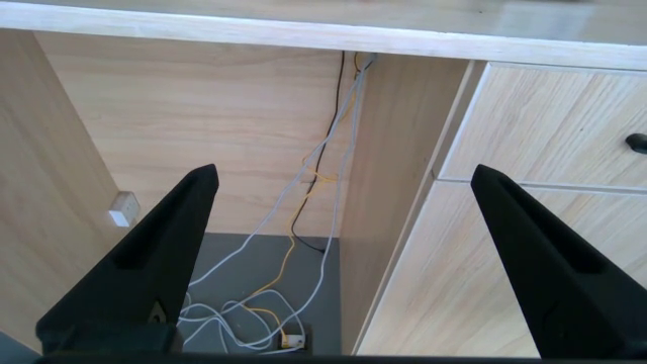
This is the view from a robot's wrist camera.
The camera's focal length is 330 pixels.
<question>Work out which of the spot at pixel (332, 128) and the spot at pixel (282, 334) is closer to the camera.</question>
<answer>the spot at pixel (332, 128)</answer>
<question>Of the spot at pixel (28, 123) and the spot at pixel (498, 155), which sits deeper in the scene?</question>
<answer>The spot at pixel (28, 123) sits farther back.</answer>
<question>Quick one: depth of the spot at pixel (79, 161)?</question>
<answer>Around 0.872m.</answer>
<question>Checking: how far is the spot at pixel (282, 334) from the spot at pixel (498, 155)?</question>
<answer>That's roughly 0.860m.</answer>
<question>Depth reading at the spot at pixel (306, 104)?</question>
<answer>0.817m from the camera.</answer>
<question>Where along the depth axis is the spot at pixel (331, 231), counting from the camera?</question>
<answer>It's roughly 1.188m from the lens.</answer>
